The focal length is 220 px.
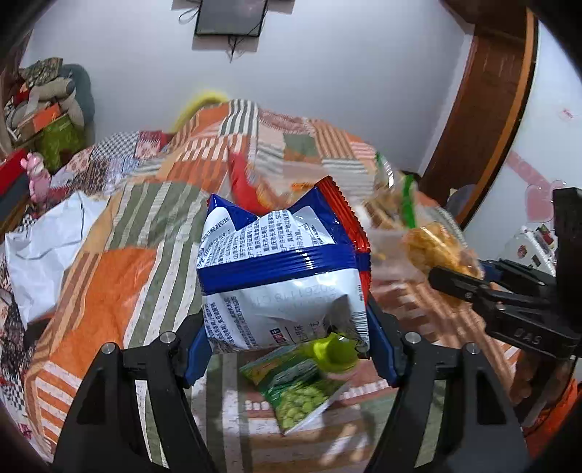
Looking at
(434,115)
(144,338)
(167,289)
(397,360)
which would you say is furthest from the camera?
(434,115)

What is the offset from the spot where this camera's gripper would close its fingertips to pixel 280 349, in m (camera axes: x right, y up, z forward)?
(-0.009, -0.059, 0.037)

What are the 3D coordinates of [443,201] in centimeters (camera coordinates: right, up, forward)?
(149.6, 33.4, 182.1)

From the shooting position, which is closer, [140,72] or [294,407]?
[294,407]

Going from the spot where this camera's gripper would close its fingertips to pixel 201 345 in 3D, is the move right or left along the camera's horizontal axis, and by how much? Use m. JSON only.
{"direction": "left", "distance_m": 0.035}

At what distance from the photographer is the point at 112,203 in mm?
269

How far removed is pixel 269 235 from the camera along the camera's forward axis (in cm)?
8.5

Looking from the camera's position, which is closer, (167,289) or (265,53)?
(167,289)

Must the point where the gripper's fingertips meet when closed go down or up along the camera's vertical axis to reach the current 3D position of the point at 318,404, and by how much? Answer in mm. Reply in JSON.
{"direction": "down", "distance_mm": 78}

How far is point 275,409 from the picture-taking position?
11.9 centimetres

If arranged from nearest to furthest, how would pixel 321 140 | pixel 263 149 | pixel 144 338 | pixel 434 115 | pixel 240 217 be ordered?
pixel 240 217
pixel 144 338
pixel 263 149
pixel 321 140
pixel 434 115

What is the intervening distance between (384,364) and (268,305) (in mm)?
48

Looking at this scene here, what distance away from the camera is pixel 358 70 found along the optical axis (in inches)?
49.32

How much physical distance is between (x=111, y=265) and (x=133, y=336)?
12.1 cm

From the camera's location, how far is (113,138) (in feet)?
2.12

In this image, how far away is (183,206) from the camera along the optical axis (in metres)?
0.27

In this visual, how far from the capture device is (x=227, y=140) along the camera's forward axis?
501mm

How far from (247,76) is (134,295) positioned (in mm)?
1459

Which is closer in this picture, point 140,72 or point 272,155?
point 272,155

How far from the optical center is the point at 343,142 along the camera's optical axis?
2.226 ft

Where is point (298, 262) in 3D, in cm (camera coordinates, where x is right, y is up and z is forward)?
(0.2, -1.0, 7.8)

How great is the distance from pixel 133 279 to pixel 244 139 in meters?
0.43

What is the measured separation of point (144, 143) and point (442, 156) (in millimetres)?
2381

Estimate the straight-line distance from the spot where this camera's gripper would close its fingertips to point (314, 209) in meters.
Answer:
0.06

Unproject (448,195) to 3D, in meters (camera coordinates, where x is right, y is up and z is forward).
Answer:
(1.509, 0.383, 1.751)

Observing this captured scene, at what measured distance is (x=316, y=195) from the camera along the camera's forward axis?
0.10m

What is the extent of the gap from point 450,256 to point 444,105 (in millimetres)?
2382
